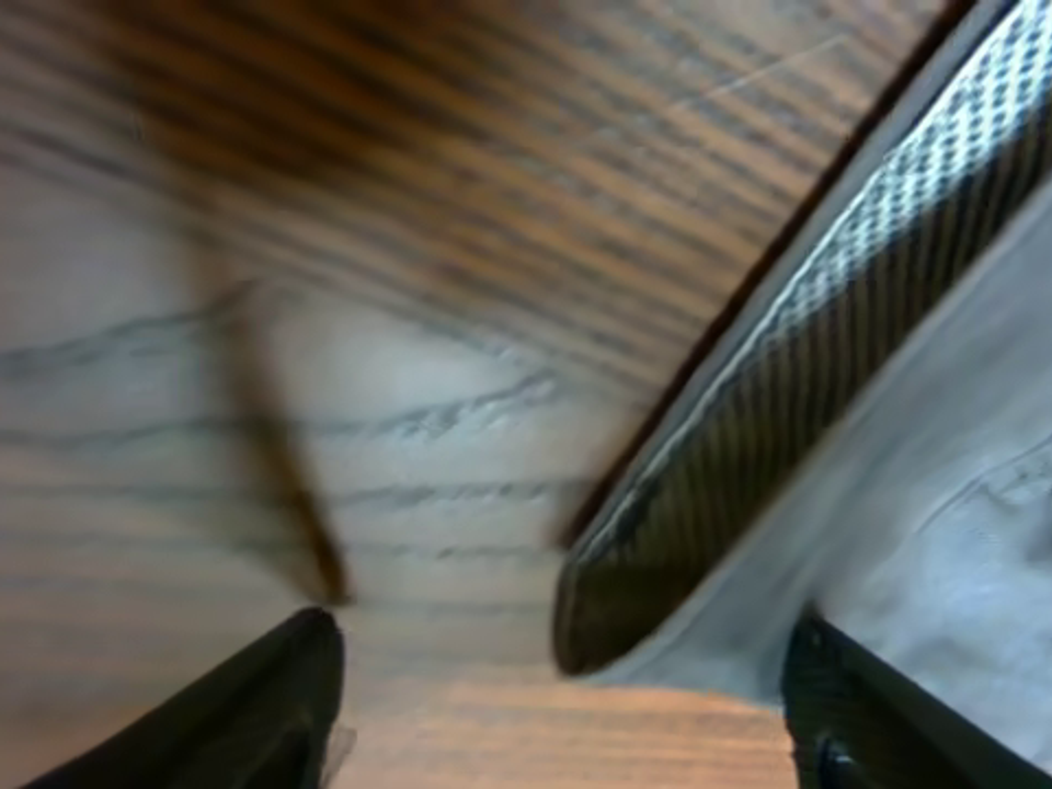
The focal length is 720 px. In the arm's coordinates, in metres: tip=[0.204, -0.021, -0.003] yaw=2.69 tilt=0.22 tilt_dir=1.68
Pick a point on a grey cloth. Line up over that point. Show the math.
Grey cloth: at (1013, 527)
Going straight down, the gripper lands at: (556, 586)
Error right in the picture ≈ 0.065 m
Error up in the picture ≈ 0.009 m
Picture right, in the arm's axes = (cos(yaw), sin(yaw)) = (cos(2.69), sin(2.69)) = (-0.900, 0.436)
Picture up, in the arm's axes = (-sin(yaw), cos(yaw)) = (-0.436, -0.900)
Move = error right × picture right + error up × picture up = 0.065 × (-0.900, 0.436) + 0.009 × (-0.436, -0.900) = (-0.062, 0.020) m
New position = tip + move = (0.204, -0.021) + (-0.062, 0.020) = (0.142, -0.001) m
Distance to move = √((-0.062)² + 0.020²) = 0.065 m
Lined up to begin with (within 0.02 m)? 0.065 ≥ 0.02, so no
